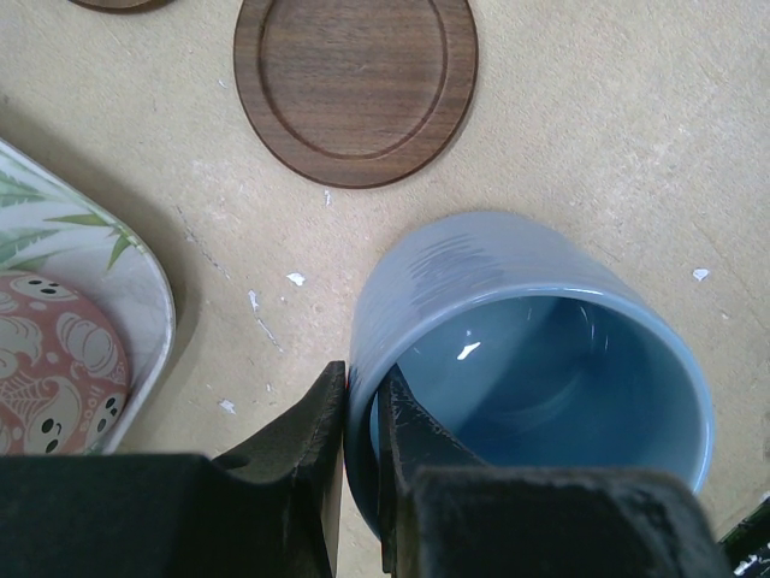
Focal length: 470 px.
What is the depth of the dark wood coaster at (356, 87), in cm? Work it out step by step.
True size ≈ 8.5 cm
Opposite edges: (240, 93), (471, 93)
Size in pixels = 471 - 240 = 231 px
Depth = focal length * true size / size in pixels = 470 * 8.5 / 231 = 17.3 cm
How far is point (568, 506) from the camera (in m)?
0.031
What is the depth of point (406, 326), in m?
0.114
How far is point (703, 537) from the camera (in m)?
0.032
